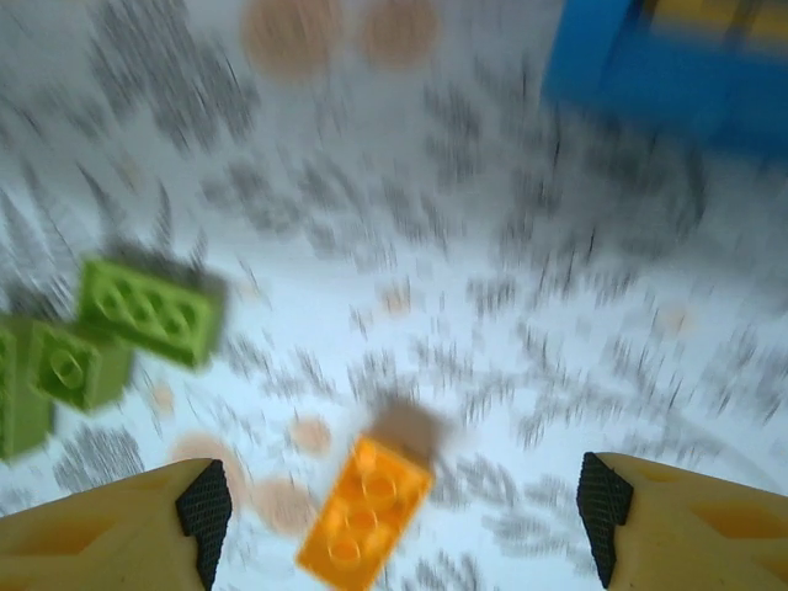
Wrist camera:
Prompt: If you stood behind the lens, would the green brick at pixel (168, 319) be on your right compared to the green lego at pixel (26, 411)?
Response: Yes

Prompt: Looking at this photo, which side of the green brick at pixel (168, 319) holds the green lego at pixel (26, 411), right or left?
Response: Left

